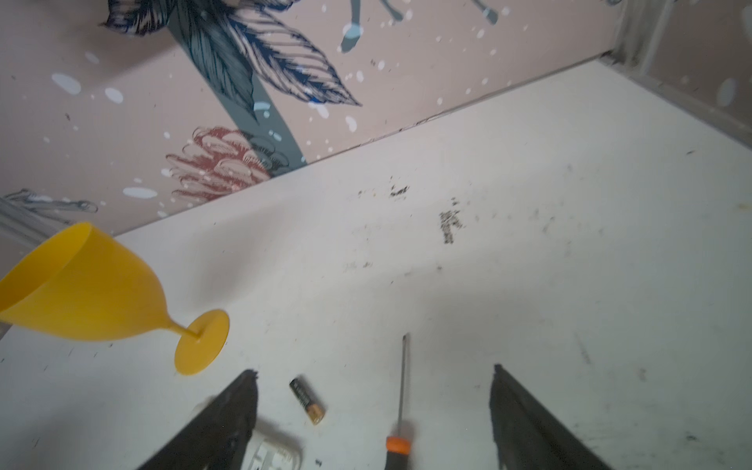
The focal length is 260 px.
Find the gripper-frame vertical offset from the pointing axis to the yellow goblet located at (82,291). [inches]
1.7 in down
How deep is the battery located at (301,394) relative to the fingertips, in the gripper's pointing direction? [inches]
about 3.6 in
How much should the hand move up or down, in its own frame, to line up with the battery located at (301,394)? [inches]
5.7 in down
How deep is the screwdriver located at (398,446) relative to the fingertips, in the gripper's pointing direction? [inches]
about 1.8 in
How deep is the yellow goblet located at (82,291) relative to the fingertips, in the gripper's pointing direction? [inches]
about 4.0 in
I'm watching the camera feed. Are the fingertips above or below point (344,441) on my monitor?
above
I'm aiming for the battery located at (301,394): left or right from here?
left
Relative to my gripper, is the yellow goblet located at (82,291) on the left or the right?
left
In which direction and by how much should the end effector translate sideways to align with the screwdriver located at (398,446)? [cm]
1.9 cm to the right
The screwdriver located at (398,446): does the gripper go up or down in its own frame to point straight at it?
down
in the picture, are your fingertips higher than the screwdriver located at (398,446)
yes
